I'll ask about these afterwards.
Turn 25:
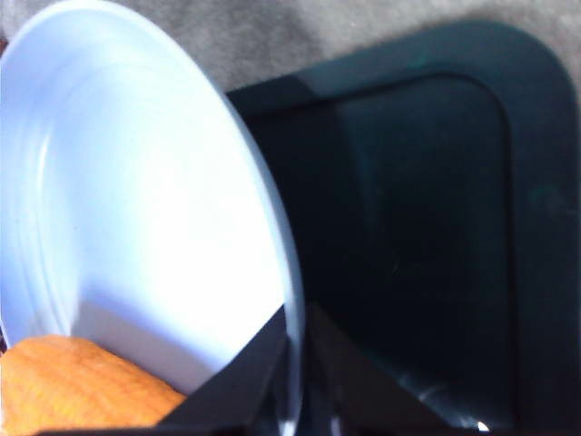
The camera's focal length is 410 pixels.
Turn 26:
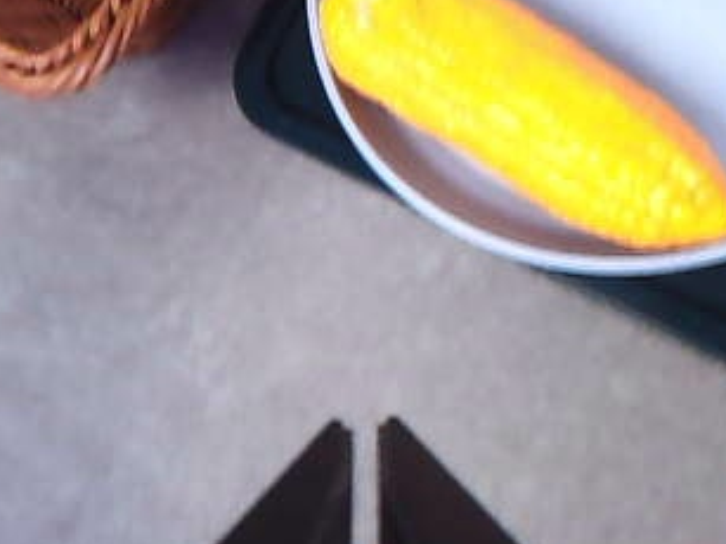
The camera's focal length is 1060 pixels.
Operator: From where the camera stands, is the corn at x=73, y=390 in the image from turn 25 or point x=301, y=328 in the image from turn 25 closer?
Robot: Looking at the corn at x=73, y=390 in the image from turn 25 and point x=301, y=328 in the image from turn 25, what sits nearer the lens is point x=301, y=328 in the image from turn 25.
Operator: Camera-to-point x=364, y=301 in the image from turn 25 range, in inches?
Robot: The z-distance from the camera to point x=364, y=301 in the image from turn 25 is 4.5 inches.
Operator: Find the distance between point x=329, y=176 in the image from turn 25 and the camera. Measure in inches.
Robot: Along the camera's viewing axis, point x=329, y=176 in the image from turn 25 is 4.6 inches out.
